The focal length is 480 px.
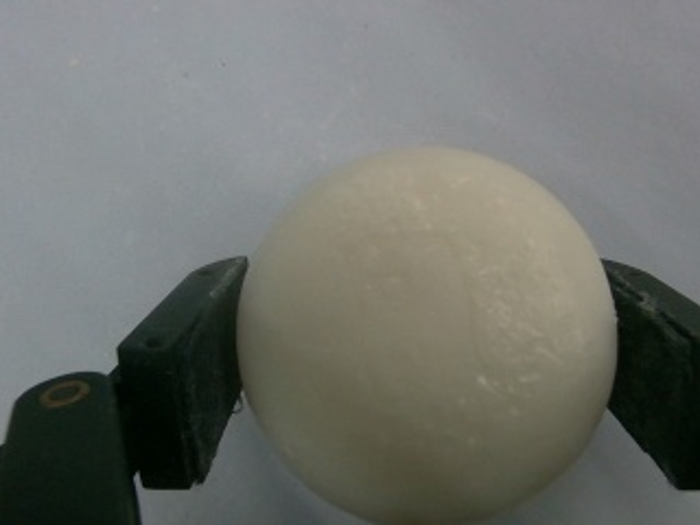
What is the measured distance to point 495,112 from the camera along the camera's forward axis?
107 mm

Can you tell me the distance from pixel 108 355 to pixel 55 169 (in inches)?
1.84

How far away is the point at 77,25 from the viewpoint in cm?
12.0

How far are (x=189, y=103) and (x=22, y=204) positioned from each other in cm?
4.7

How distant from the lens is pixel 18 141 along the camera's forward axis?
0.392 ft

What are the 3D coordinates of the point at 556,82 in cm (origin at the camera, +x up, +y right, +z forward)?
(4.1, 4.7, 10.6)

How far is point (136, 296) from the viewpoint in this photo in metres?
0.113

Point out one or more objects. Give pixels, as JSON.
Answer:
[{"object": "smooth cream-white ball", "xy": [427, 333]}]

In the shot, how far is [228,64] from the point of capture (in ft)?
0.376

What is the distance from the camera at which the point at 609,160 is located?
0.339 ft

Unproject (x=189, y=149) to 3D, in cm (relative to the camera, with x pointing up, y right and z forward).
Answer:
(2.7, -3.8, 11.4)

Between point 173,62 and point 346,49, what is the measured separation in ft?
0.137

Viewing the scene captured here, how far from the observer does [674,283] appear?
0.328ft

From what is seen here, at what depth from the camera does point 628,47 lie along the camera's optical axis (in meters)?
0.104

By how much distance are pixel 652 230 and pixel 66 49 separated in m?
0.145
